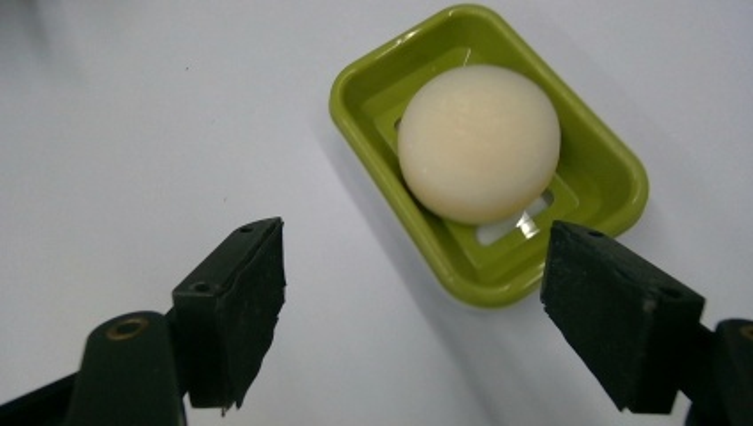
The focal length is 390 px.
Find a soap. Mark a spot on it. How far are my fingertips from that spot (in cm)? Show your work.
Where the fingertips would meet: pixel (406, 242), depth ≈ 11.2 cm
Soap: pixel (478, 141), depth ≈ 15.3 cm
Ahead = object depth − fingertip depth = 15.3 − 11.2 = 4.1 cm
Right of the fingertips ≈ 3.2 cm
Down from the fingertips ≈ -3.7 cm
Distance = √(ahead² + right² + down²) = √(4.1² + 3.2² + (-3.7)²) = 6.4 cm
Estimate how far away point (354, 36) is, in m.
0.228
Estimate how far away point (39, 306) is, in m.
0.208
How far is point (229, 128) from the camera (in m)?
0.223
